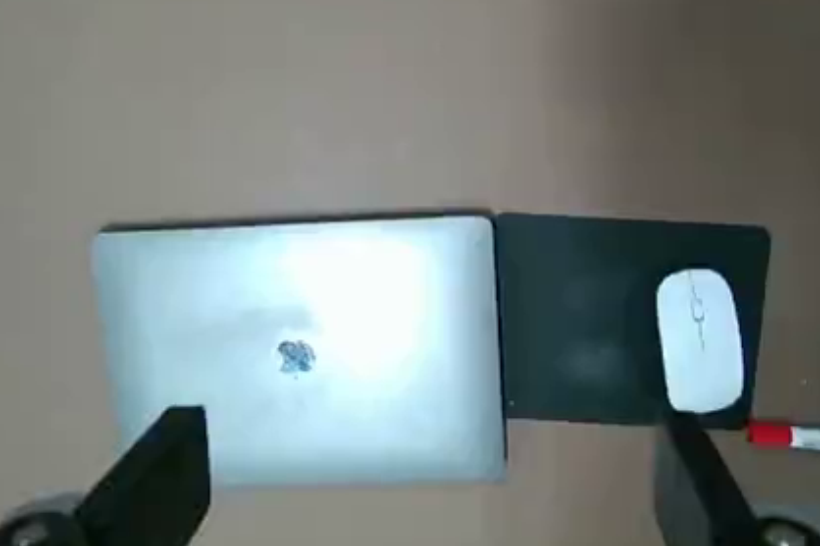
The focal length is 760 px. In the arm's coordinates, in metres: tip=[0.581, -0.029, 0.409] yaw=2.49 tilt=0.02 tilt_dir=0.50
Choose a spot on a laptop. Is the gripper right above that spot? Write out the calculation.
Laptop: pixel (332, 344)
Going straight down, the gripper lands at: (479, 160)
Error right in the picture ≈ -0.112 m
Error up in the picture ≈ -0.140 m
Picture right, in the arm's axes = (cos(yaw), sin(yaw)) = (cos(2.49), sin(2.49)) = (-0.795, 0.606)
Picture up, in the arm's axes = (-sin(yaw), cos(yaw)) = (-0.606, -0.795)
Move = error right × picture right + error up × picture up = -0.112 × (-0.795, 0.606) + (-0.140) × (-0.606, -0.795) = (0.174, 0.043) m
Target = tip + move = (0.581, -0.029) + (0.174, 0.043) = (0.755, 0.014) m
Length of the move = √(0.174² + 0.043²) = 0.179 m
Lined up (within 0.02 m)? 0.179 ≥ 0.02, so no
